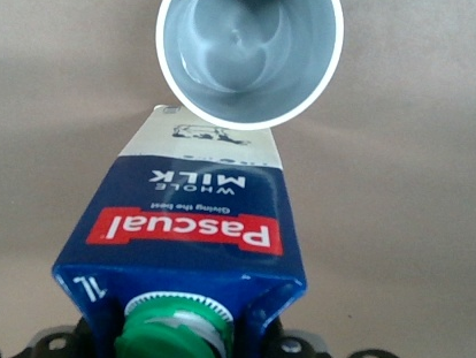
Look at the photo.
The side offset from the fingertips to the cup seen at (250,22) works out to 3 centimetres to the right.
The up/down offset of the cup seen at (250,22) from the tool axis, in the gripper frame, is 13 centimetres up.
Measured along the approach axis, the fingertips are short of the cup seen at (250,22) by 12 centimetres.
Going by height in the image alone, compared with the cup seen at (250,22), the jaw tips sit lower.
